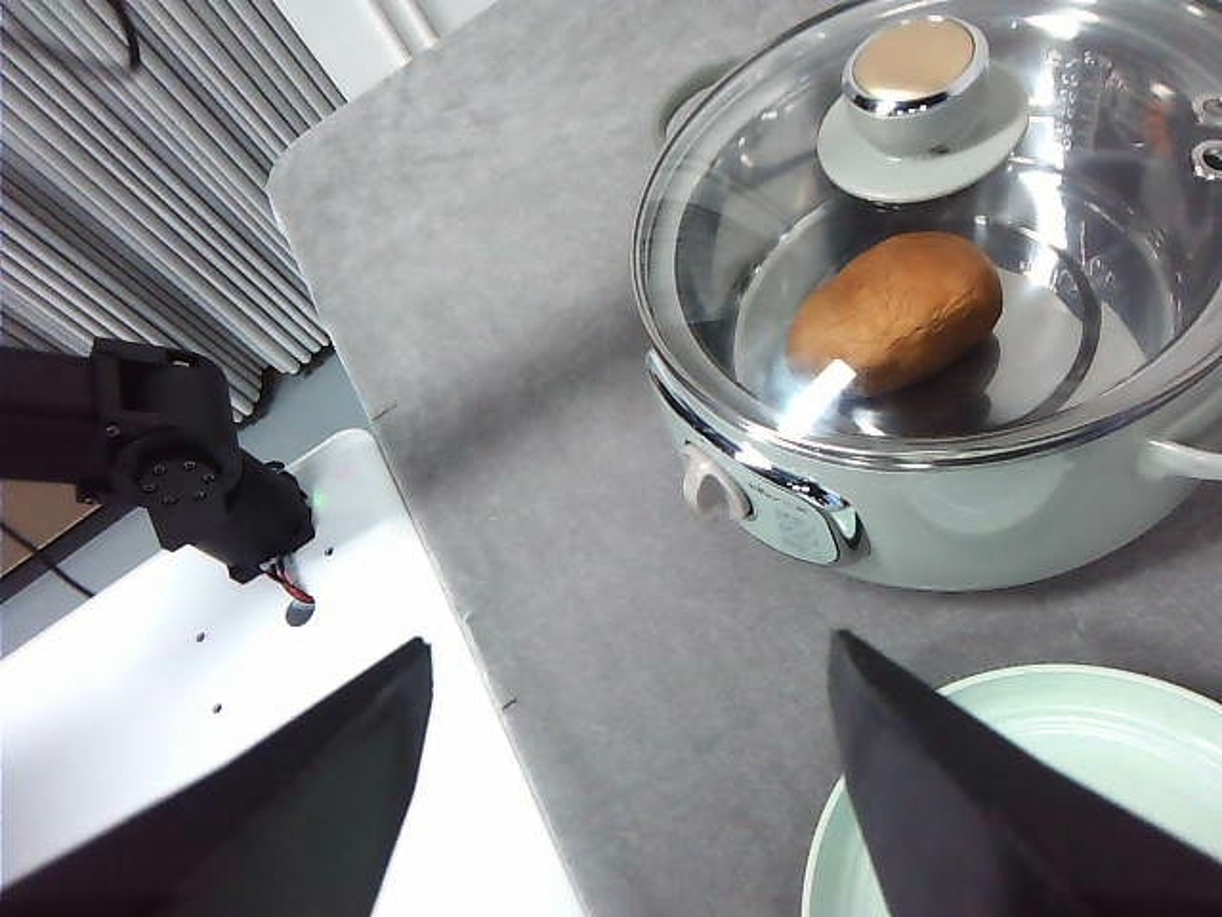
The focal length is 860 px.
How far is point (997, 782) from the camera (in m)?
0.084
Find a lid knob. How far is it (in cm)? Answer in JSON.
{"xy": [913, 77], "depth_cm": 27.9}
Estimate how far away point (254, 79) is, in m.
1.300
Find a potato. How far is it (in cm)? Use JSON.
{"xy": [913, 300], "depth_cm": 35.1}
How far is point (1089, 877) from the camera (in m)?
0.068
